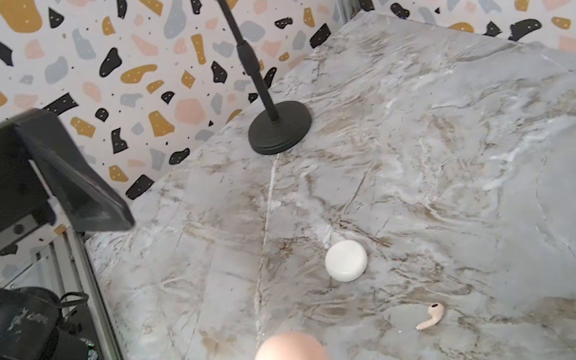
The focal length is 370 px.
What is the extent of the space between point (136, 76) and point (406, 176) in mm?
507

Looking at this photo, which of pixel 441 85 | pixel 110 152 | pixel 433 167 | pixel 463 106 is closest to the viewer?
pixel 433 167

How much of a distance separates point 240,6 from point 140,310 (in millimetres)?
557

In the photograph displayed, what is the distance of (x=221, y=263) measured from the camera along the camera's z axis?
0.52 meters

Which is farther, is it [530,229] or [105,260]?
[105,260]

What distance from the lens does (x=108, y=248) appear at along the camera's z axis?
640 mm

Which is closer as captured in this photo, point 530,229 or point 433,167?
point 530,229

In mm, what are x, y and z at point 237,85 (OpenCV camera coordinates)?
(-106, -178, 817)

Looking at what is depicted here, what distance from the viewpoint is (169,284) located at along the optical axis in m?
0.53

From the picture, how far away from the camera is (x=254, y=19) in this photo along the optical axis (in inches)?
31.13

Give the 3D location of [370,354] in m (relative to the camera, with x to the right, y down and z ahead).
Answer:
(0.084, 0.167, 0.359)

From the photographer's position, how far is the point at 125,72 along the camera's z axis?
2.280ft

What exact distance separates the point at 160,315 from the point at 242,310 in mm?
128

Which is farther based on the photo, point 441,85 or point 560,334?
point 441,85

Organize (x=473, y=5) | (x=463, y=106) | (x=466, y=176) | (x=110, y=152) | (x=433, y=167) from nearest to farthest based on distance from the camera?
(x=466, y=176) < (x=433, y=167) < (x=463, y=106) < (x=473, y=5) < (x=110, y=152)

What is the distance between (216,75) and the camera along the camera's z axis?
78.6 centimetres

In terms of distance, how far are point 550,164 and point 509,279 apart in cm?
15.2

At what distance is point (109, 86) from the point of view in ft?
2.26

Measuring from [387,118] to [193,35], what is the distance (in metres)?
0.40

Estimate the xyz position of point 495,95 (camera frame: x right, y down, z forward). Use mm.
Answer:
(288, -106, 536)

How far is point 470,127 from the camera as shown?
51.4cm

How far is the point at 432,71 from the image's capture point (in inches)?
24.51

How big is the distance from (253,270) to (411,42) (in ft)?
1.57
